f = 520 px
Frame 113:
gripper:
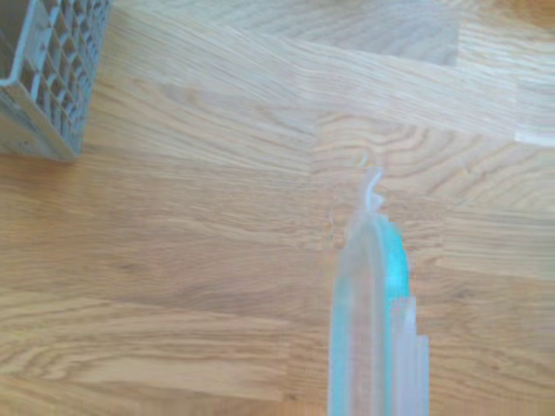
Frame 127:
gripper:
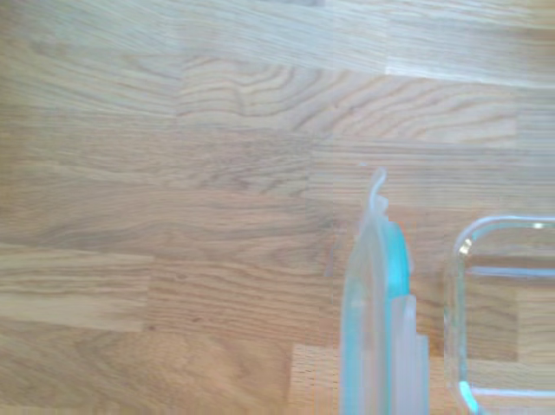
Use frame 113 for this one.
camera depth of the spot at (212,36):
371 millimetres
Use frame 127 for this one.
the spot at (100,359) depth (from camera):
338 millimetres
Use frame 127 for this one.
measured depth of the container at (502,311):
357 millimetres
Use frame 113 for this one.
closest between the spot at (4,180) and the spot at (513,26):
the spot at (4,180)
